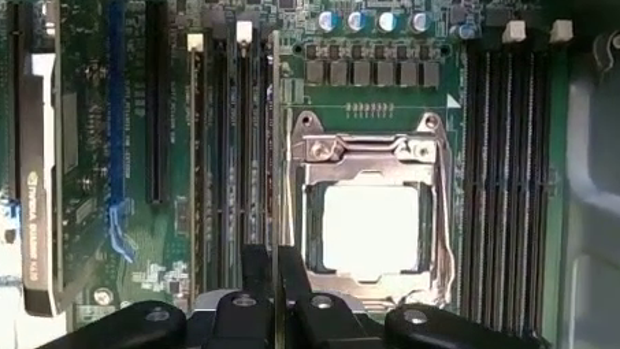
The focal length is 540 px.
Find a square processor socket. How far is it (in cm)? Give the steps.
Position in the image: (370, 210)
Opposite edges: (285, 212), (448, 212)
Span in the image = 448 - 285 = 163 px
Real span ≈ 7.4 cm
Distance = focal length · real span / span in the image = 540 · 7.4 / 163 = 24.5 cm
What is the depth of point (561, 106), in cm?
24.3
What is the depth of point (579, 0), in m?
0.236
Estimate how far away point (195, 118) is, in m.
0.219
